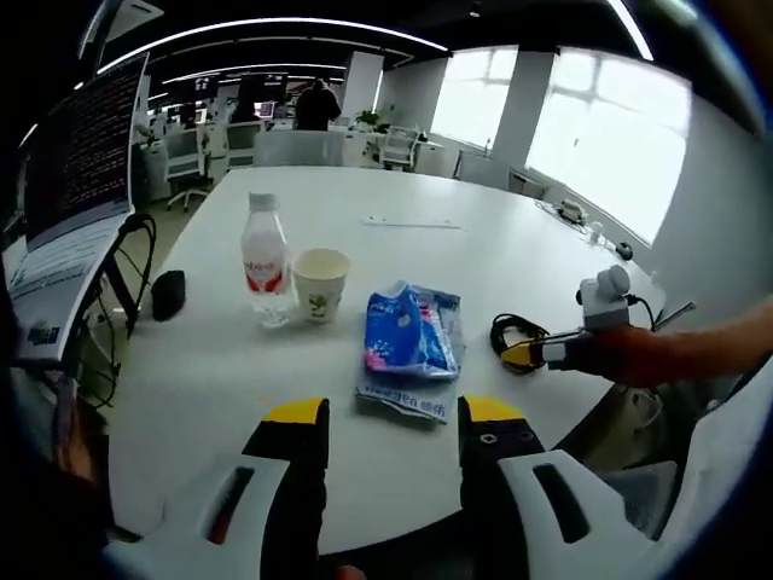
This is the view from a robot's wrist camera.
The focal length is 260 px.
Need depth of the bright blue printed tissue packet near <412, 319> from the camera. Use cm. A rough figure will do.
I'd estimate 31 cm.
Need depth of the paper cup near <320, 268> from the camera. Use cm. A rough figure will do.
I'd estimate 31 cm.
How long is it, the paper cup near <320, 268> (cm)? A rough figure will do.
Roughly 9 cm.
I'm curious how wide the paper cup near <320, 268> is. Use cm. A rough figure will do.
Around 6 cm, I'd say.
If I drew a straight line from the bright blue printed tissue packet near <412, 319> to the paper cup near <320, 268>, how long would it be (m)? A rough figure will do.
I'd say 0.13 m.
